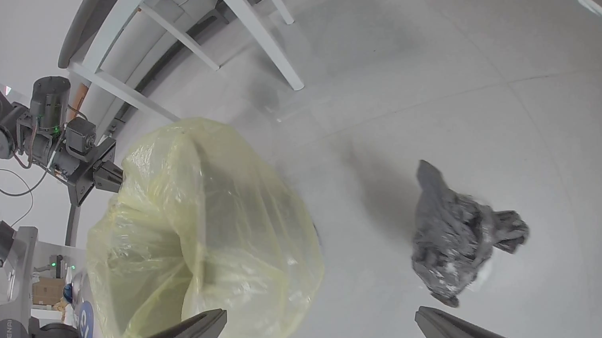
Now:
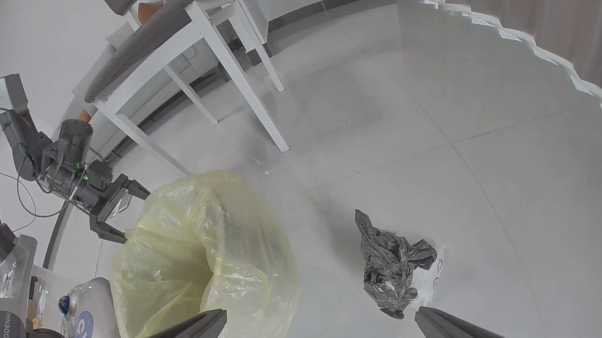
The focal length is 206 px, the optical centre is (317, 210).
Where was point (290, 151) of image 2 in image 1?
[306, 89]
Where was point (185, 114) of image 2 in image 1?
[186, 66]
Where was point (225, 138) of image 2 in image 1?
[228, 83]
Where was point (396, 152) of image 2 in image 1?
[441, 88]
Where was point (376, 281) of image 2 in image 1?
[436, 264]
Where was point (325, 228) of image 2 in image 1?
[354, 183]
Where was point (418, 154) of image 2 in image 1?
[468, 92]
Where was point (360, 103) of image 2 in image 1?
[388, 30]
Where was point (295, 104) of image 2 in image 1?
[307, 36]
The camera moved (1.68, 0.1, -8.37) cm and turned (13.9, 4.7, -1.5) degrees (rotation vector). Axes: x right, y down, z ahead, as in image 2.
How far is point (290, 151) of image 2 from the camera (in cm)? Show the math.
In image 1: (306, 89)
Lens distortion: too large to triangulate
Depth ≈ 56.4 cm
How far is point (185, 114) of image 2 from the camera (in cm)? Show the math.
In image 1: (186, 66)
Lens distortion: too large to triangulate
Depth ≈ 108.3 cm
